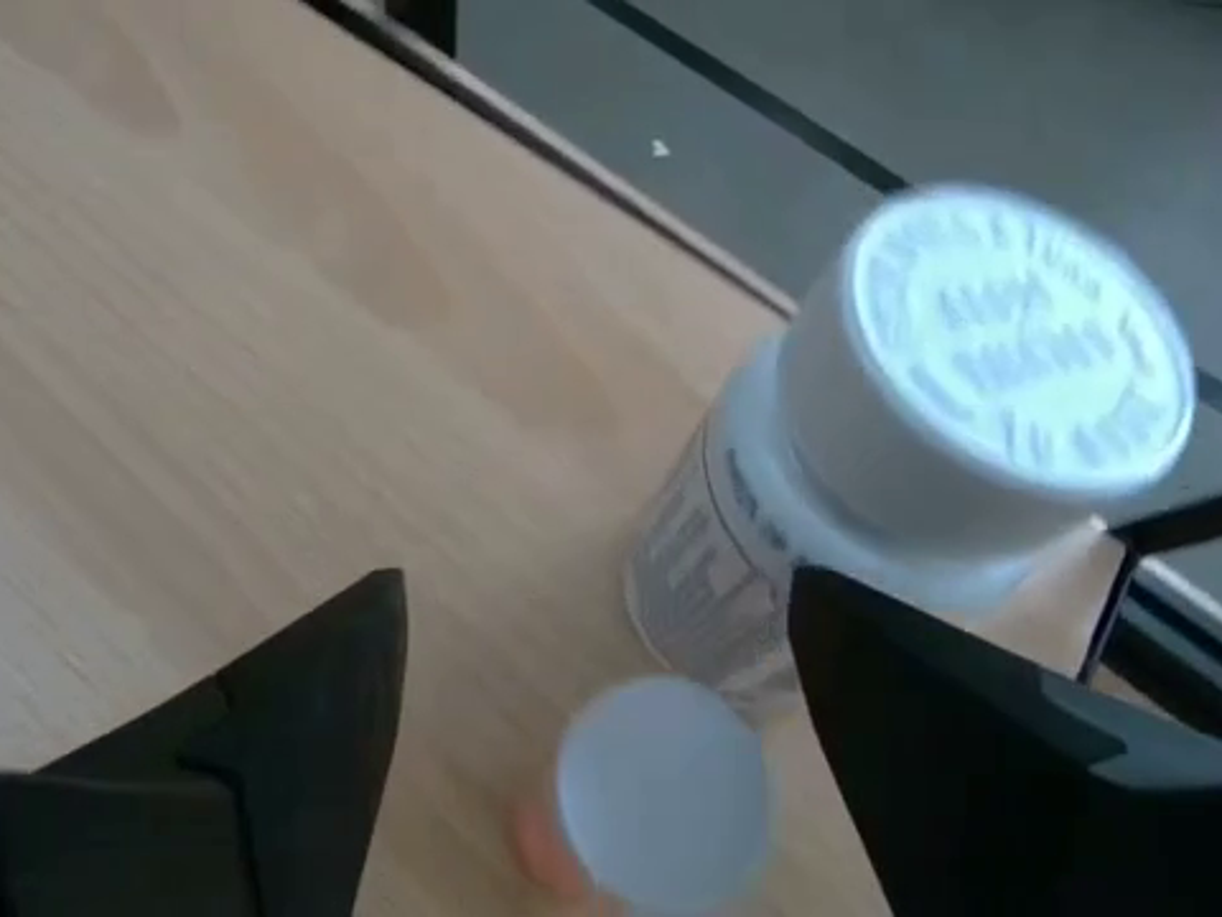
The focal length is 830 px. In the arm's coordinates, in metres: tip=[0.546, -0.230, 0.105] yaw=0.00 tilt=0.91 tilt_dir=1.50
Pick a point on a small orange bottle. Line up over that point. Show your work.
Small orange bottle: pixel (650, 790)
Going straight down, the gripper lands at: (565, 702)
Offset right in the image ≈ 0.003 m
Offset up in the image ≈ -0.025 m
Image right, in the arm's axes = (cos(yaw), sin(yaw)) = (cos(0.00), sin(0.00)) = (1.000, 0.000)
Image up, in the arm's axes = (-sin(yaw), cos(yaw)) = (0.000, 1.000)
Move = offset right × image right + offset up × image up = 0.003 × (1.000, 0.000) + (-0.025) × (0.000, 1.000) = (0.003, -0.025) m
Target = tip + move = (0.546, -0.230) + (0.003, -0.025) = (0.549, -0.255) m
Distance to move = √(0.003² + (-0.025)²) = 0.025 m
Already lined up (within 0.02 m)? 0.025 ≥ 0.02, so no
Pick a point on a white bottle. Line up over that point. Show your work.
White bottle: pixel (899, 485)
Going straight down, the gripper lands at: (565, 702)
Offset right in the image ≈ 0.027 m
Offset up in the image ≈ 0.004 m
Image right, in the arm's axes = (cos(yaw), sin(yaw)) = (cos(0.00), sin(0.00)) = (1.000, 0.000)
Image up, in the arm's axes = (-sin(yaw), cos(yaw)) = (0.000, 1.000)
Move = offset right × image right + offset up × image up = 0.027 × (1.000, 0.000) + 0.004 × (0.000, 1.000) = (0.027, 0.004) m
Target = tip + move = (0.546, -0.230) + (0.027, 0.004) = (0.573, -0.226) m
Distance to move = √(0.027² + 0.004²) = 0.027 m
Already lined up (within 0.02 m)? 0.027 ≥ 0.02, so no
